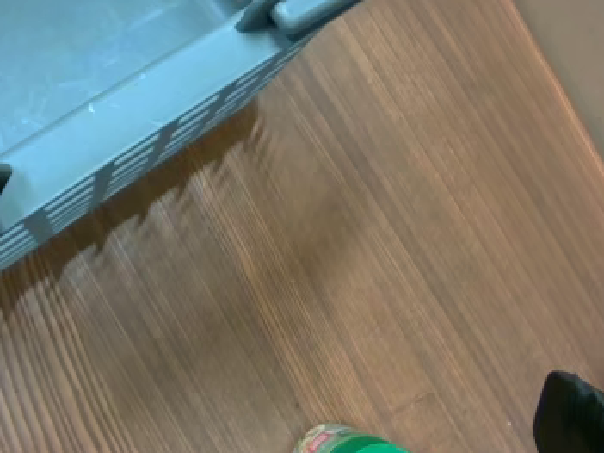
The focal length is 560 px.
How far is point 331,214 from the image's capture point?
462 millimetres

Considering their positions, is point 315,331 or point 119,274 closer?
point 119,274

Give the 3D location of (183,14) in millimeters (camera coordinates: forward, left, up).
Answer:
(420, 92, 164)

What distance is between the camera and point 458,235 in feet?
1.639

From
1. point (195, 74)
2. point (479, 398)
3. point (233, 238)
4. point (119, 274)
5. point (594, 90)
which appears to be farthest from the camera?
point (594, 90)

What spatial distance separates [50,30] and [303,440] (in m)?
0.347

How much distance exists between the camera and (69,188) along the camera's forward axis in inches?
5.40

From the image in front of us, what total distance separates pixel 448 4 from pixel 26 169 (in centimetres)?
50.9

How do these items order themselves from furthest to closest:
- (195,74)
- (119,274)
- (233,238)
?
(233,238) → (119,274) → (195,74)

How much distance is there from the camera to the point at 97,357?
381 mm

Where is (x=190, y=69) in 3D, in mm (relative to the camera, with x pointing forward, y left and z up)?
(153, 31, 44)

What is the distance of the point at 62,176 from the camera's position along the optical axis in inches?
5.37

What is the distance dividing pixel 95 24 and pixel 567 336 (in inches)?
18.60

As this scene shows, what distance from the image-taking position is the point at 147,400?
1.269 feet

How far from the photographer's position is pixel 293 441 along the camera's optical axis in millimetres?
416

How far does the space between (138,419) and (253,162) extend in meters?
0.210

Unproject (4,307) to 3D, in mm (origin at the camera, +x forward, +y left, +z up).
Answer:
(367, 203, -55)

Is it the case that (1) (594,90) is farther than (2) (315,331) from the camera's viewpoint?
Yes

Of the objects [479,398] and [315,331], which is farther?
[479,398]

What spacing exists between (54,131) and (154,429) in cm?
30.0

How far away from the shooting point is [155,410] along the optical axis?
0.387 metres

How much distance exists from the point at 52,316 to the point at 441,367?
0.305 meters

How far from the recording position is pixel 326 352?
1.435ft
